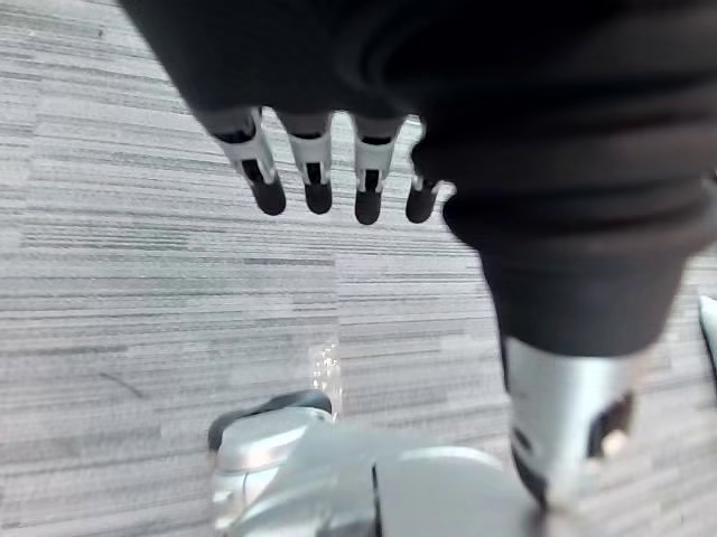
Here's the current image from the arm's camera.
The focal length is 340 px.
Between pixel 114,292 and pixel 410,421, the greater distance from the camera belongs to pixel 410,421.
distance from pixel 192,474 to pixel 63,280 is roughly 32.4 cm
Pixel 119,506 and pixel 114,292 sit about 28.6 cm from each other.
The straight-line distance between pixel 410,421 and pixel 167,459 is 37.7 cm.
